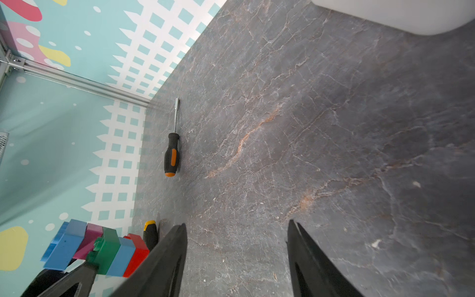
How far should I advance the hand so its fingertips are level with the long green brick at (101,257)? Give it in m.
Estimated 0.057 meters.
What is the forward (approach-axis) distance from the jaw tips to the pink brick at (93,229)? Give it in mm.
83 millimeters more.
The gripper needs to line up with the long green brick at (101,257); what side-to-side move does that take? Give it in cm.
I'd say 15.9 centimeters to the left.
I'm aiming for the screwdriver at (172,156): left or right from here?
Should be left.
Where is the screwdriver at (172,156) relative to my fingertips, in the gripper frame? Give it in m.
The TCP reaches the screwdriver at (172,156) after a tool-frame translation of 0.144 meters to the left, 0.106 meters down and 0.266 meters forward.
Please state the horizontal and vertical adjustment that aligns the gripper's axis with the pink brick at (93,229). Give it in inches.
The alignment correction needed for the pink brick at (93,229) in the tool frame is 7.3 inches to the left and 4.0 inches down.
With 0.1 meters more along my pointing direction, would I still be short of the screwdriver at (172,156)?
yes
